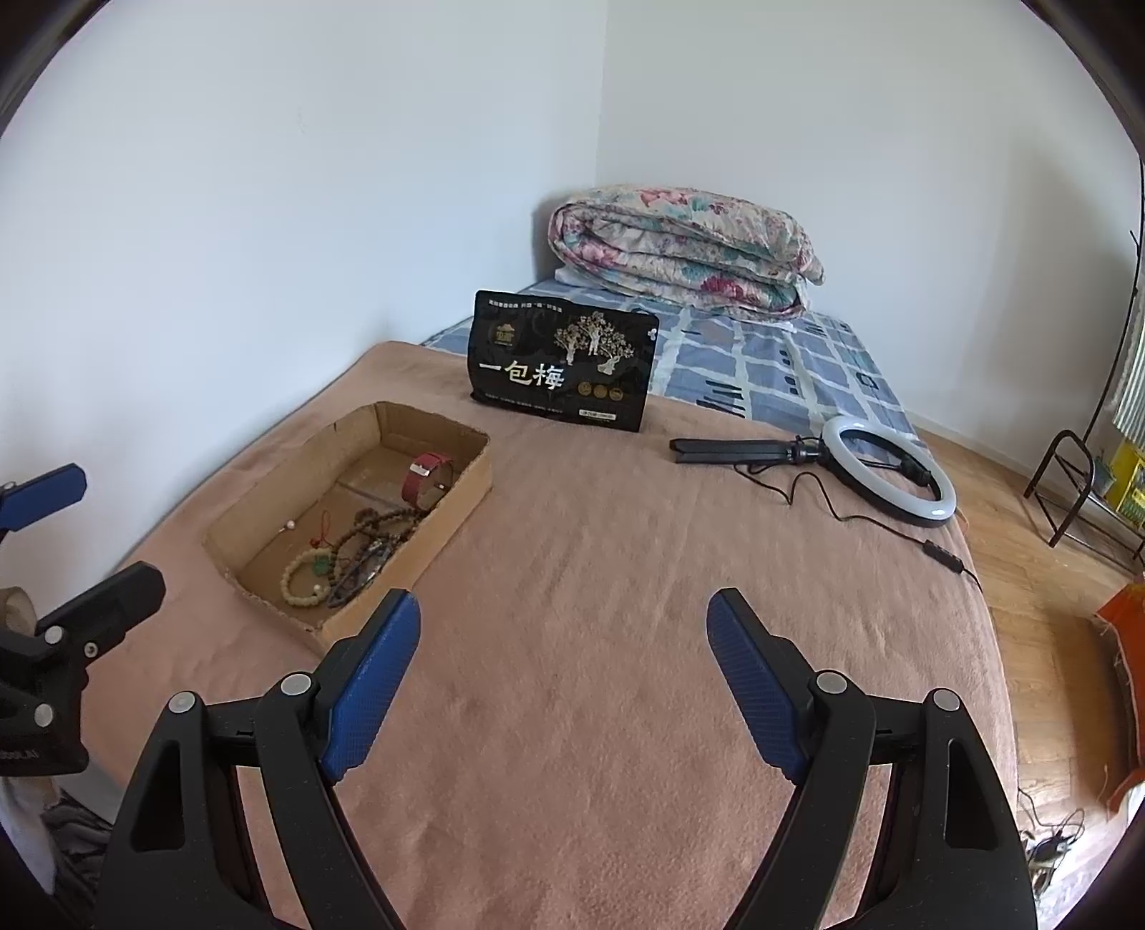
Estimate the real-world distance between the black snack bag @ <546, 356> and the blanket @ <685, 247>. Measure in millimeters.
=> It's about 738 mm.
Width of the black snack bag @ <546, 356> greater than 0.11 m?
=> Yes.
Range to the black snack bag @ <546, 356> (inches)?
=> 21.3 in.
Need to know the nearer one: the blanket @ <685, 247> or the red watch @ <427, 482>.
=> The closer one is the red watch.
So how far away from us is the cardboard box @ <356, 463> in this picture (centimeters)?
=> The cardboard box @ <356, 463> sits about 46.6 cm away.
